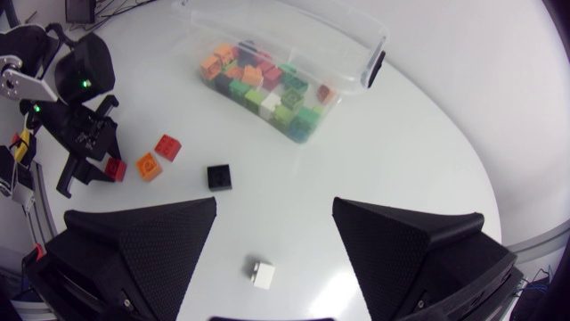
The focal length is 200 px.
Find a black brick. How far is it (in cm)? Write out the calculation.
Location: (219, 176)
Opposite edges: (207, 179), (230, 176)
Apparent size = sqrt((230 - 207)^2 + (179 - 176)^2) = 23 px
Actual size ≈ 3.2 cm
Depth = focal length * actual size / apparent size = 200 * 3.2 / 23 = 27.8 cm
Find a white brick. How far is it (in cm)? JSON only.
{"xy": [259, 274], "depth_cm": 21.0}
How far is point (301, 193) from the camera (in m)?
0.294
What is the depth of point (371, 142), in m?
0.350
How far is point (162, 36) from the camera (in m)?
0.437
